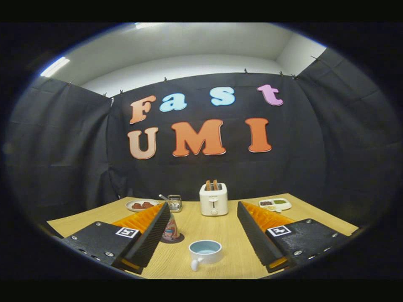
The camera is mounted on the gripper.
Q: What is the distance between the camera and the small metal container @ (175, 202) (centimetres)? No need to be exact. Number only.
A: 75
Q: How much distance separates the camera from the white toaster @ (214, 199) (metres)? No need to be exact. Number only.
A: 0.60
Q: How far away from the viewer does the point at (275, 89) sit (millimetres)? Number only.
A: 978
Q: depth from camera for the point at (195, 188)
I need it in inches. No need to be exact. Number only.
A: 40
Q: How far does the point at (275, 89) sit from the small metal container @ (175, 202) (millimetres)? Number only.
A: 1290
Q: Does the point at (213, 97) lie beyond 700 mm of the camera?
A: yes
